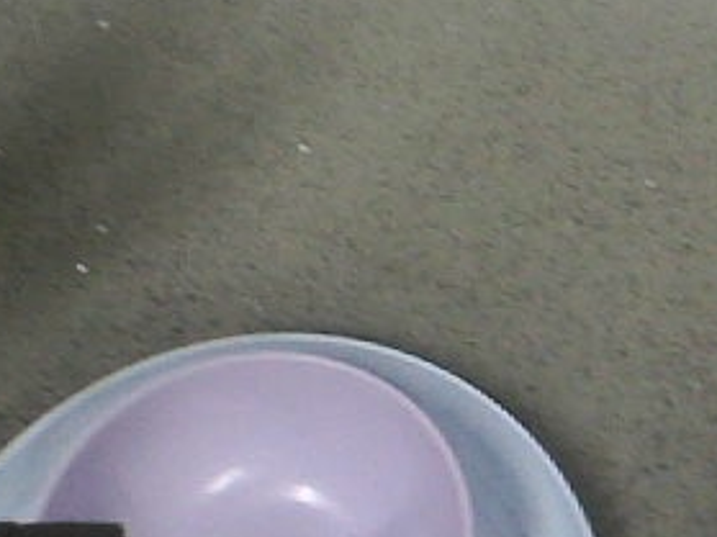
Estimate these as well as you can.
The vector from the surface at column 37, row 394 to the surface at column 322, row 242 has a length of 12.5 cm.
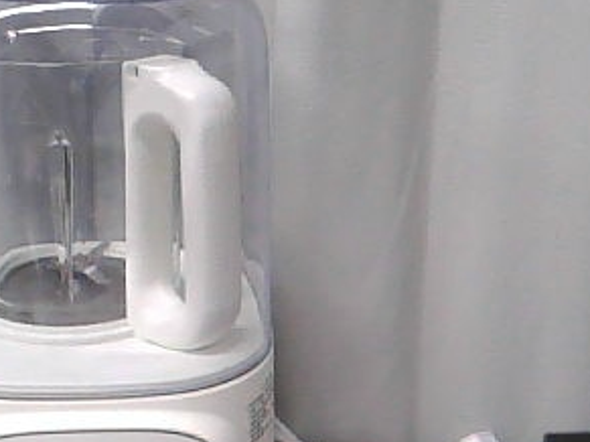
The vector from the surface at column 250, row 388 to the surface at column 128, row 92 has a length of 16.7 cm.
